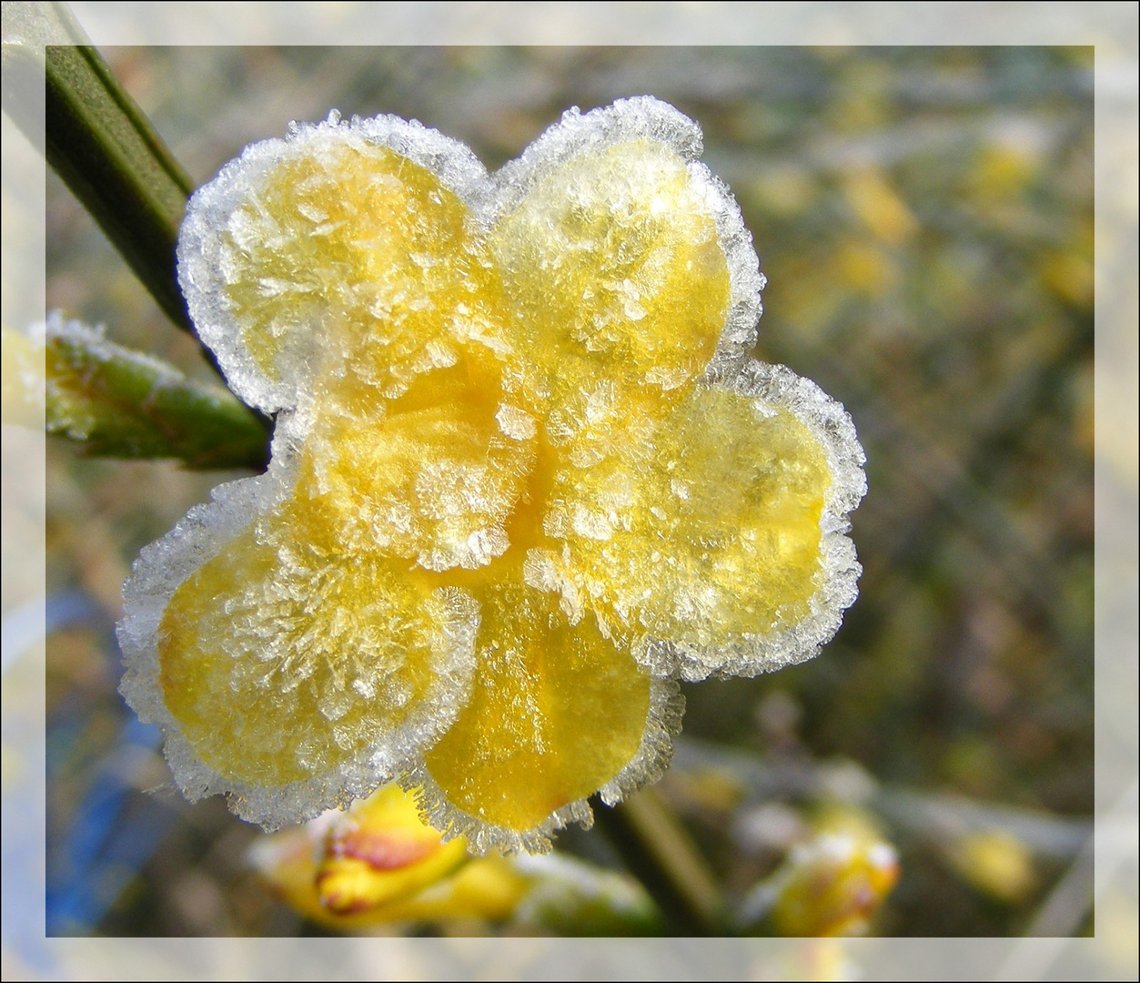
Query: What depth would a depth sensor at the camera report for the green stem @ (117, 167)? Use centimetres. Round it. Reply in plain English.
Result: It's 4 cm away.
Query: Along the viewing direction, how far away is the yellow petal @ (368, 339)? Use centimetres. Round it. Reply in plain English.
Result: About 4 cm from the camera.
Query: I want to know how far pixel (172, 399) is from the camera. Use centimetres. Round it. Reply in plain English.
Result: Depth: 4 cm.
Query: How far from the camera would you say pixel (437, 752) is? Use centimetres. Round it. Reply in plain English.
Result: Roughly 4 cm.
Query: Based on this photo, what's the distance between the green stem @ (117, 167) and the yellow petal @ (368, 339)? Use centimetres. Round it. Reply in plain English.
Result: It's about 1 cm.
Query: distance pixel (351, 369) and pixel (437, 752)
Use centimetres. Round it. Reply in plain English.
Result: ~1 cm
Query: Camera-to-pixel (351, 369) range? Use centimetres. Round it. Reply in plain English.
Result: It's roughly 4 cm from the lens.
